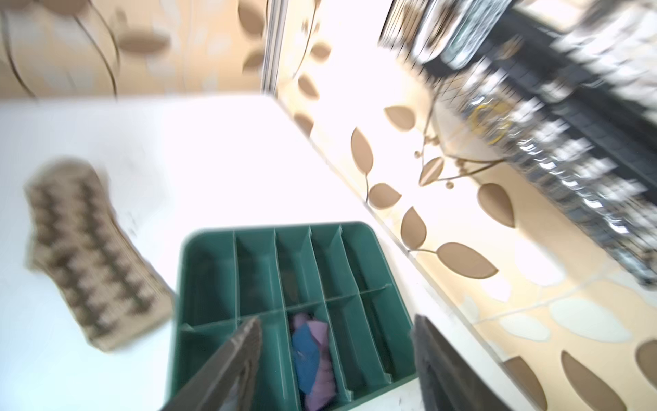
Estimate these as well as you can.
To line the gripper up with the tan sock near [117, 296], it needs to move 11.5 inches left.
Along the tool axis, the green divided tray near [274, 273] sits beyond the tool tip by 8.5 inches.
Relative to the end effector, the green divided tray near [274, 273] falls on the left.
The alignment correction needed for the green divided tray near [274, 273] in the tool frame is 3.7 inches left and 6.8 inches down.
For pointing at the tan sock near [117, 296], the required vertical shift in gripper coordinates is down.
